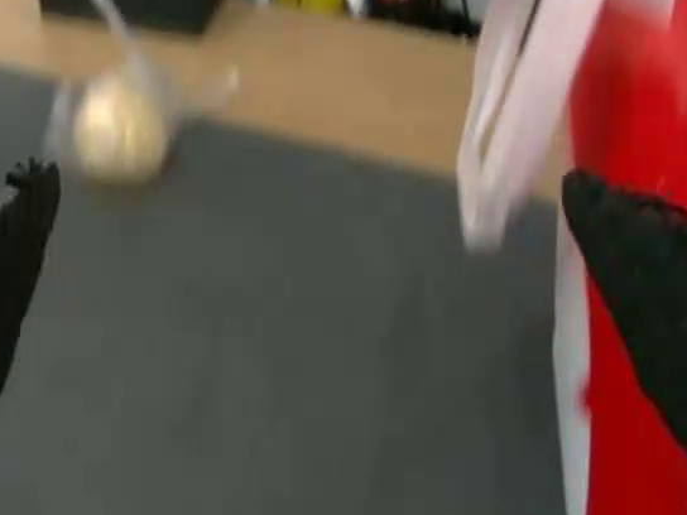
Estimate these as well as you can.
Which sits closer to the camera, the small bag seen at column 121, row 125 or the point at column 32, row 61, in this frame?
the small bag seen at column 121, row 125
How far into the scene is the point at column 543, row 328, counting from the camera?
approx. 17.7 in
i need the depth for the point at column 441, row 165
approx. 23.0 in
